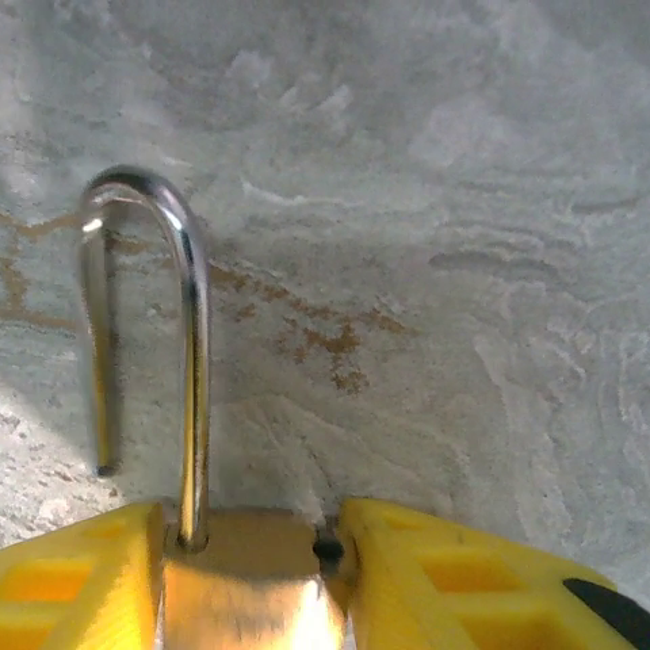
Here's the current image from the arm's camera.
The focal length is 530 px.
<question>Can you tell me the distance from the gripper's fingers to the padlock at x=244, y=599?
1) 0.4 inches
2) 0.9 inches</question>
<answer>2)</answer>
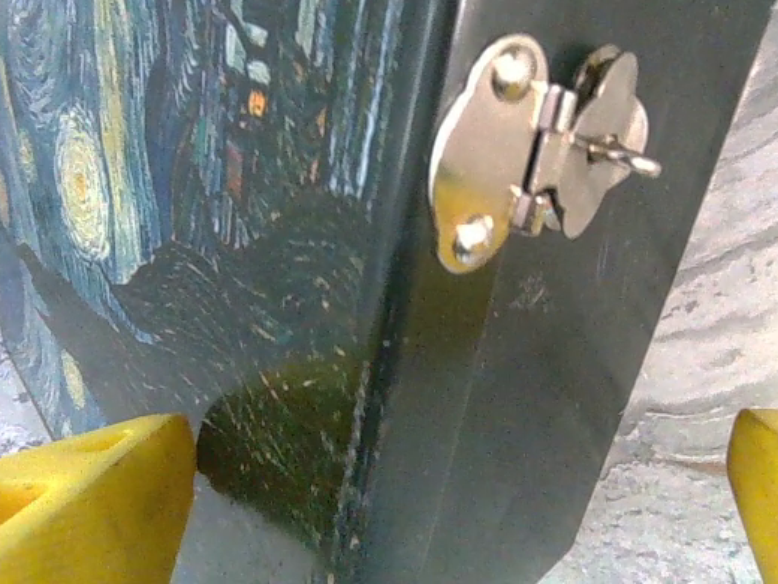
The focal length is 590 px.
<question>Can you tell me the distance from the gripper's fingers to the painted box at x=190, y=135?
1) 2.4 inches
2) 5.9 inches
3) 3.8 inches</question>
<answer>1)</answer>
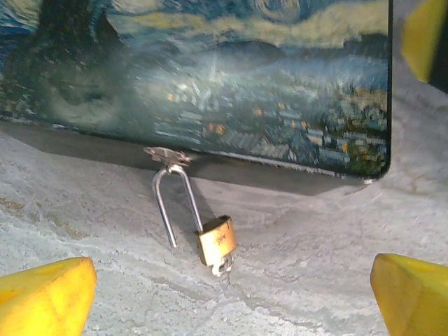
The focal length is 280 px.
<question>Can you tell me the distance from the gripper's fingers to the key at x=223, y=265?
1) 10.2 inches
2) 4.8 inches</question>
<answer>2)</answer>
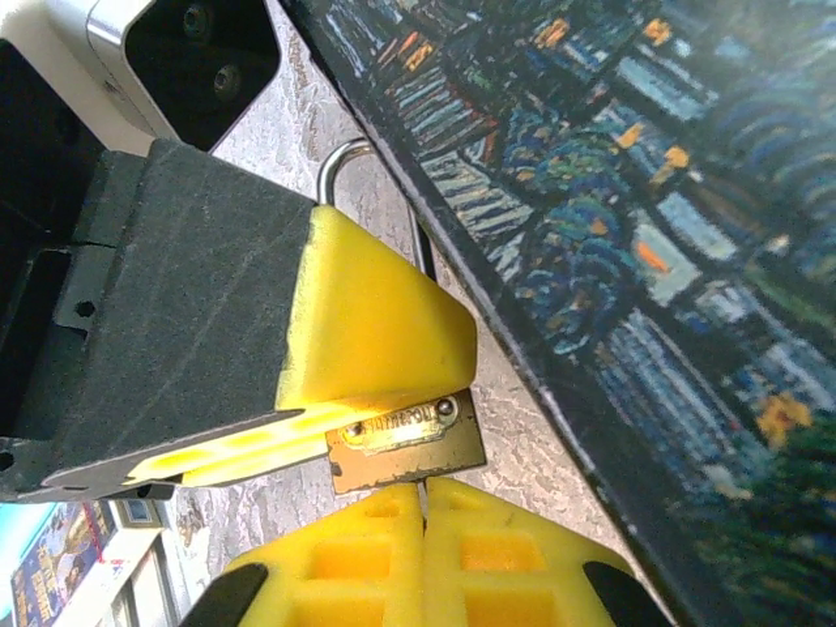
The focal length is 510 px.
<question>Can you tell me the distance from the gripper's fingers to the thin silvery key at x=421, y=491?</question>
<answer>0.3 inches</answer>
